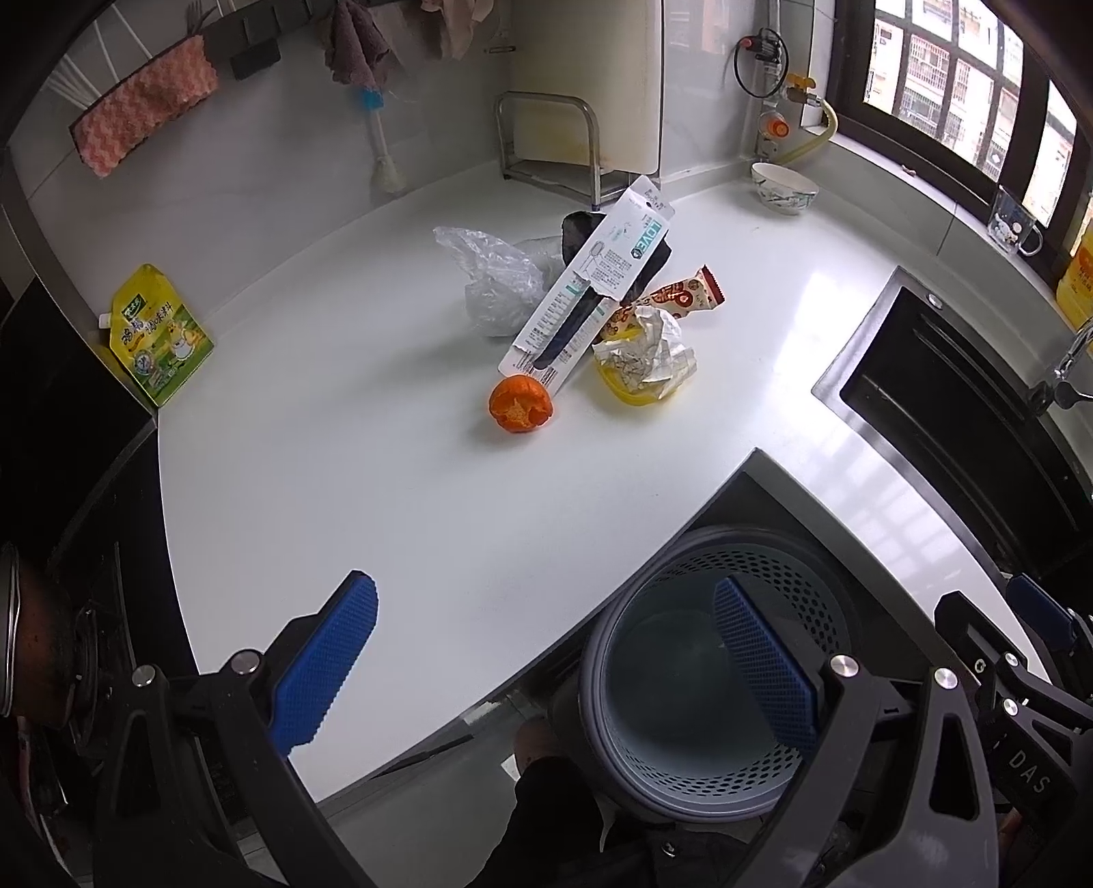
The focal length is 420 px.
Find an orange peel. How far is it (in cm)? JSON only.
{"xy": [521, 405], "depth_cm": 30.2}
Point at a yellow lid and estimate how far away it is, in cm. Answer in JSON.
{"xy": [639, 397], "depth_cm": 31.9}
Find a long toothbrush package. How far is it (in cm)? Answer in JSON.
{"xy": [593, 287], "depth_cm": 32.1}
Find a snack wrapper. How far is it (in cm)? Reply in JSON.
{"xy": [687, 298], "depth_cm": 32.6}
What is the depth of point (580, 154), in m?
0.457
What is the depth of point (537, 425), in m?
0.313
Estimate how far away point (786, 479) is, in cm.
29.3
